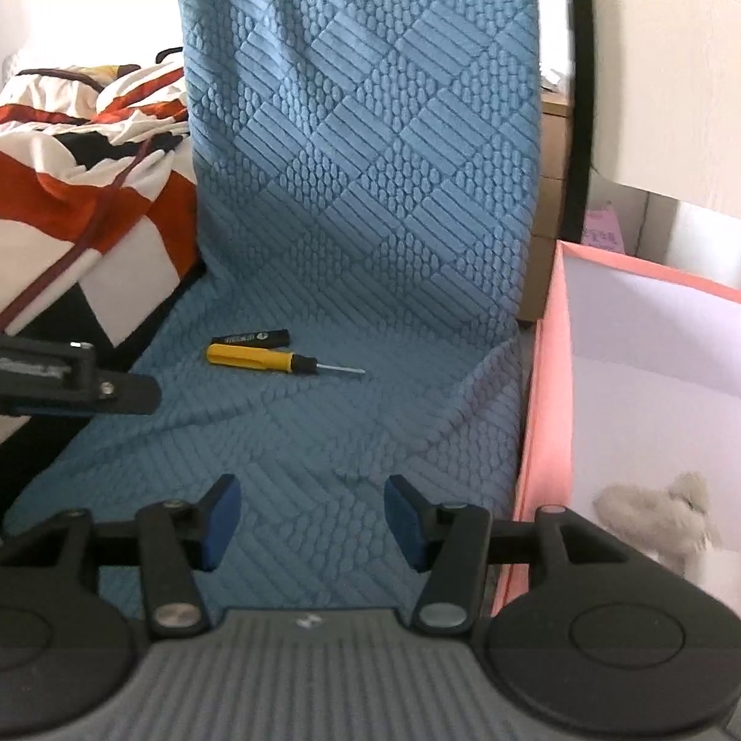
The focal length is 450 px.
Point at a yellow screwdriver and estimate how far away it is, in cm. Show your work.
Position in the image: (220, 353)
Edge pixels: (206, 353), (364, 370)
Size in pixels = √((364 - 206)² + (370 - 353)²) = 159 px
Physical size ≈ 15.1 cm
Depth = focal length · physical size / size in pixels = 450 · 15.1 / 159 = 42.7 cm
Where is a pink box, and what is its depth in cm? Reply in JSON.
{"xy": [661, 372], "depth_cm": 33.4}
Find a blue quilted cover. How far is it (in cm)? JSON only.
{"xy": [366, 138], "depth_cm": 33.4}
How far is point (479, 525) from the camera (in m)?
0.083
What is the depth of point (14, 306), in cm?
32.0
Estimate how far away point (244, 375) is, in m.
0.414
